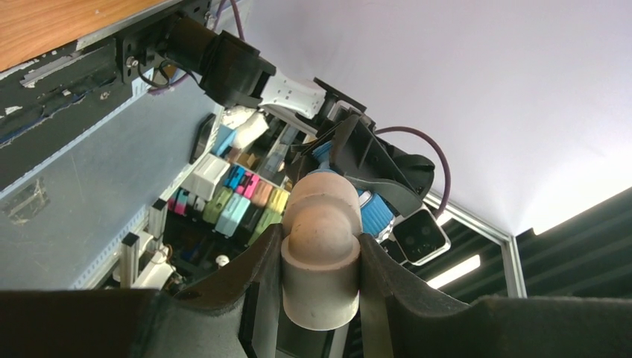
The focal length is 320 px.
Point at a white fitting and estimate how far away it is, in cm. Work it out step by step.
Location: (321, 218)
Opposite edges: (317, 330), (324, 172)
Size in pixels = sqrt((324 - 317)^2 + (330 - 172)^2) = 158 px
Real size: about 6.5 cm
Depth = focal length * real size / size in pixels = 320 * 6.5 / 158 = 13.2 cm
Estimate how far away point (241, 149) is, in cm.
425.7
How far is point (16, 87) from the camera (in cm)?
27.2
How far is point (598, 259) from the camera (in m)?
1.78
